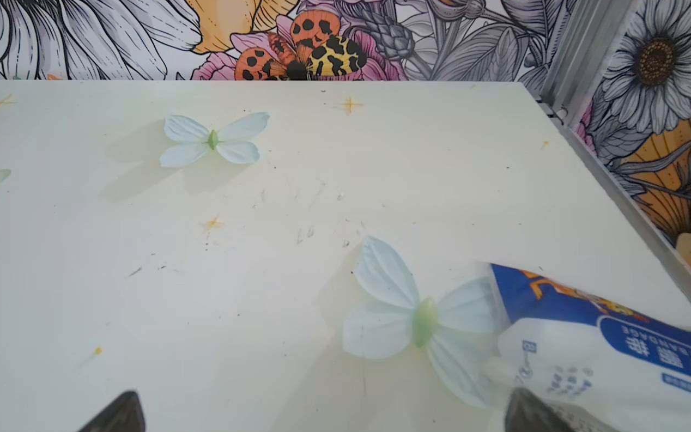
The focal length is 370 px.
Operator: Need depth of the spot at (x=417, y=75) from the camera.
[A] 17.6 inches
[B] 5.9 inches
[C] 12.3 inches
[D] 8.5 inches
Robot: A
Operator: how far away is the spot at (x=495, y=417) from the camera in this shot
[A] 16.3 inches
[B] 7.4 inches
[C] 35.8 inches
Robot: B
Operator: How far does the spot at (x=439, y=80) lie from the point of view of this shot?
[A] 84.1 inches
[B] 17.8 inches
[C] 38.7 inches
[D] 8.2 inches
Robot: B
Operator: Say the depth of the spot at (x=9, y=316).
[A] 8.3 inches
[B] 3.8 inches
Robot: A
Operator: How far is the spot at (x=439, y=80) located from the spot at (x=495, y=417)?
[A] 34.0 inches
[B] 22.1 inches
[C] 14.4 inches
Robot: C
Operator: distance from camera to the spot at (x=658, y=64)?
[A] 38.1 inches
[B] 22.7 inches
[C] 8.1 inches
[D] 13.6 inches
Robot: D
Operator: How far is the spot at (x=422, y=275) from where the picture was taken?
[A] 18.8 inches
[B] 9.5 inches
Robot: B
